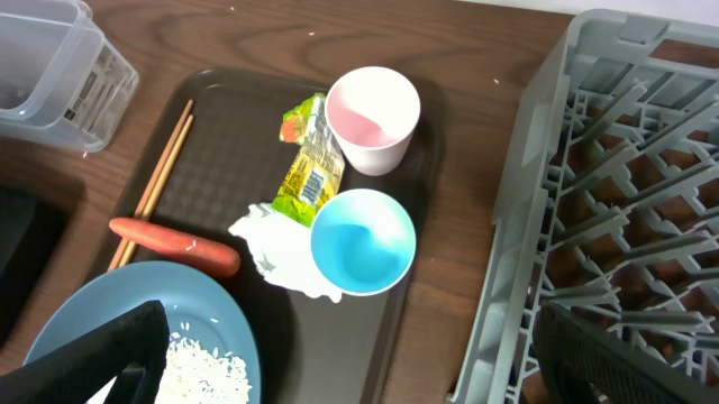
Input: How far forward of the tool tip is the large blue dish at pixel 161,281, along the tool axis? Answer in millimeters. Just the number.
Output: 185
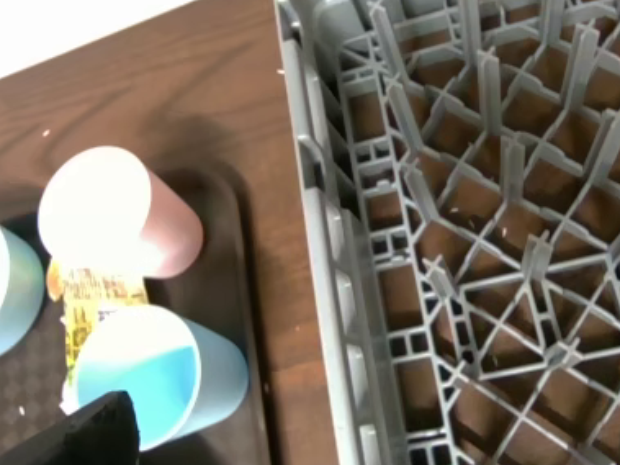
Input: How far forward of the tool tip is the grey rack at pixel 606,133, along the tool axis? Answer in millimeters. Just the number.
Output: 205
